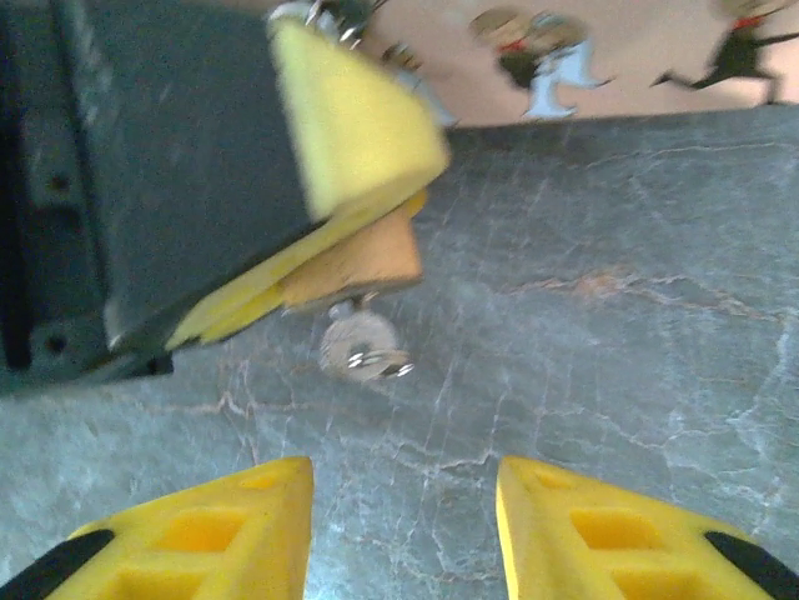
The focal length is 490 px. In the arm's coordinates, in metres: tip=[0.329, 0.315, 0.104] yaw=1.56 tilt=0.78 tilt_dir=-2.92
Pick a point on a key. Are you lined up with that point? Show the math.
Key: at (363, 351)
Where the gripper would land if lowered straight down: (459, 464)
Gap right in the picture ≈ -0.009 m
Gap up in the picture ≈ 0.026 m
Picture right, in the arm's axes = (cos(yaw), sin(yaw)) = (cos(1.56), sin(1.56)) = (0.011, 1.000)
Picture up, in the arm's axes = (-sin(yaw), cos(yaw)) = (-1.000, 0.011)
Move = gap right × picture right + gap up × picture up = -0.009 × (0.011, 1.000) + 0.026 × (-1.000, 0.011) = (-0.026, -0.009) m
Goal = tip + move = (0.329, 0.315) + (-0.026, -0.009) = (0.303, 0.306) m
Length of the move = √((-0.026)² + (-0.009)²) = 0.028 m
Lined up (within 0.02 m)? 0.028 ≥ 0.02, so no
